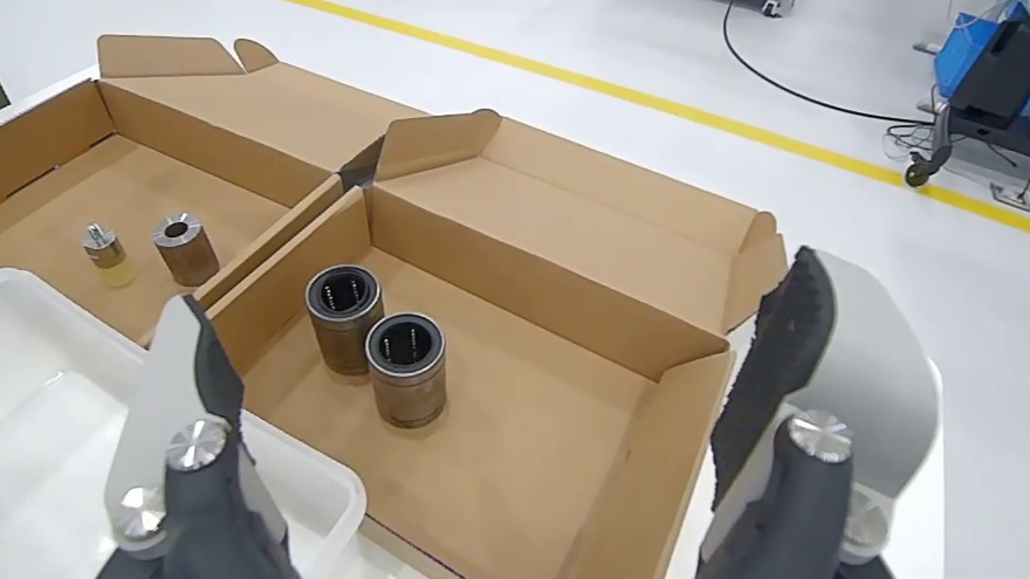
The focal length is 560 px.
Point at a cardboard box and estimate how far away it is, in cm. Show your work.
Location: (543, 496)
Edge pixels: (227, 294), (684, 512)
Apparent size = √((684 − 227)² + (512 − 294)²) = 506 px
Physical size ≈ 33.3 cm
Depth = focal length × physical size ÷ apparent size = 560 × 33.3 ÷ 506 = 36.9 cm
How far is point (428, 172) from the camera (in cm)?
54.6
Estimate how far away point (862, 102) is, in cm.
214.6
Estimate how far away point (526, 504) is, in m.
0.372
